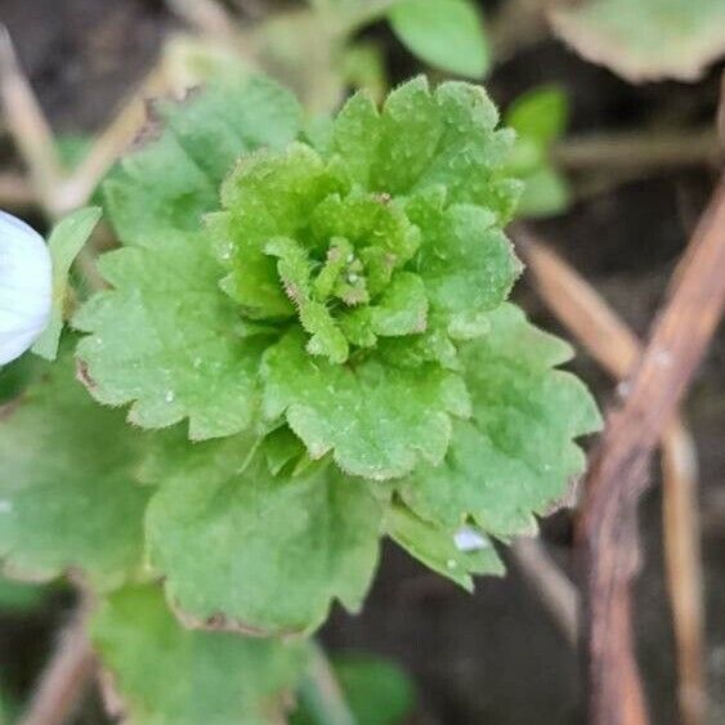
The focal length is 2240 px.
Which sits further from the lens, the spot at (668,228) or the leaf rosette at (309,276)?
The spot at (668,228).
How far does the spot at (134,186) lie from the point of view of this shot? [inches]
About 4.9 inches.
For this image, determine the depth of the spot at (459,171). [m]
0.117 meters or so.
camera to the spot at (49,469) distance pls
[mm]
It's about 131 millimeters away.
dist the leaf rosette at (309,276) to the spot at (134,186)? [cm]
1.4 centimeters or so.
